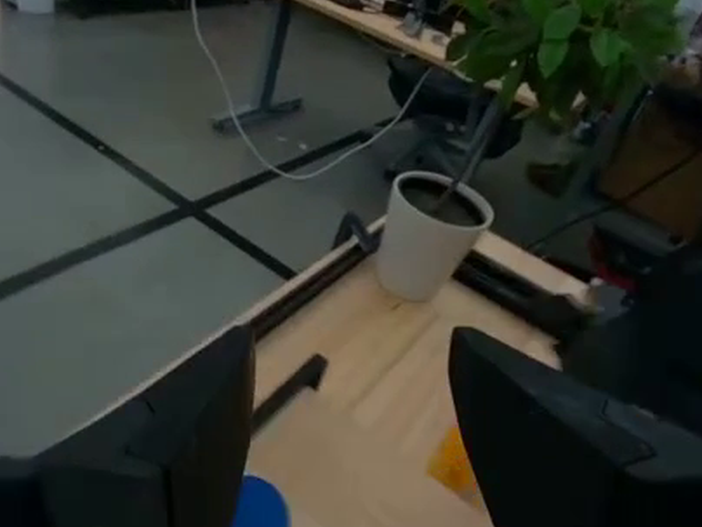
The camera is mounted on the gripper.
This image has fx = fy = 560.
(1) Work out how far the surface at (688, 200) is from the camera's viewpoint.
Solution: Roughly 2524 mm from the viewpoint.
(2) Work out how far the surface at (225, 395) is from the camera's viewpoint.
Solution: Roughly 78 mm from the viewpoint.
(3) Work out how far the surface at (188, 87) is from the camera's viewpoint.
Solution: Roughly 3223 mm from the viewpoint.
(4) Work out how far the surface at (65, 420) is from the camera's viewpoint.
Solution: Roughly 1383 mm from the viewpoint.
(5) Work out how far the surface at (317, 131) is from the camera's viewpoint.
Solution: Roughly 3273 mm from the viewpoint.
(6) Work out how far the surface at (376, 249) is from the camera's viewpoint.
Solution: Roughly 821 mm from the viewpoint.
